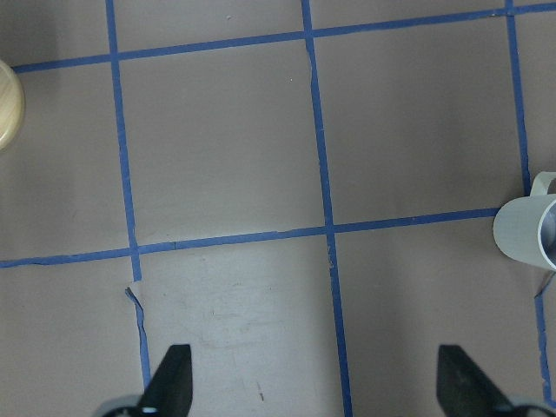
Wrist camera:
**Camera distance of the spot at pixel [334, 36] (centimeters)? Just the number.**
48.8

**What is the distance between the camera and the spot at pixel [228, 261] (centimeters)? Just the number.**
49.1

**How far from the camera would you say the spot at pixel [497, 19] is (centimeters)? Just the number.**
48.4

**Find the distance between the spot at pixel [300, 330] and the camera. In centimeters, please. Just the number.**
48.9

